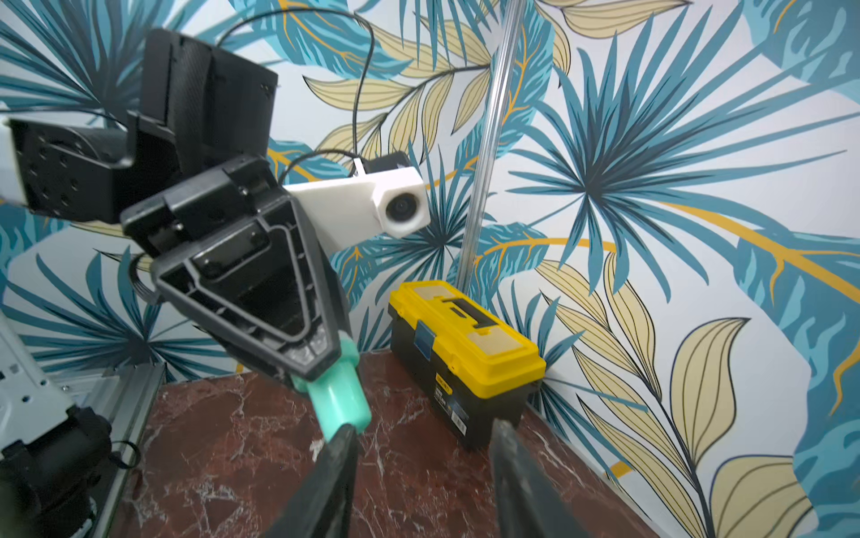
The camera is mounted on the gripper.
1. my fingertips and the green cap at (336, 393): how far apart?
3.6 centimeters
